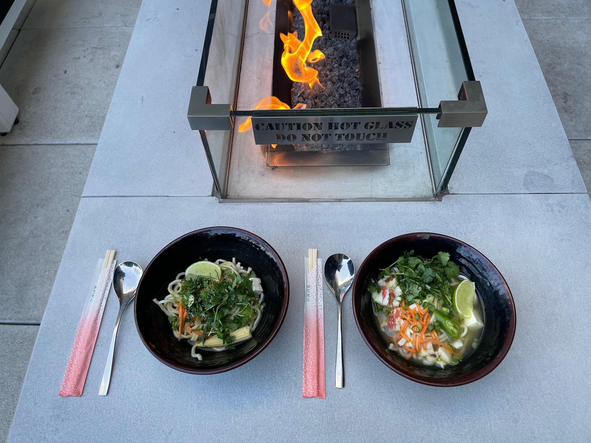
Estimate the bowl of tofu soup @ x=433, y=309's real width, not how big it looks in the image. Give it in cm.

21.4 cm

Please tell me the depth of the bowl of tofu soup @ x=433, y=309 as seen from the camera. Give it in cm.

70.2 cm

Can you estimate how wide the pink chopstick sleeve @ x=313, y=336 actually is? Give it in cm.

2.7 cm

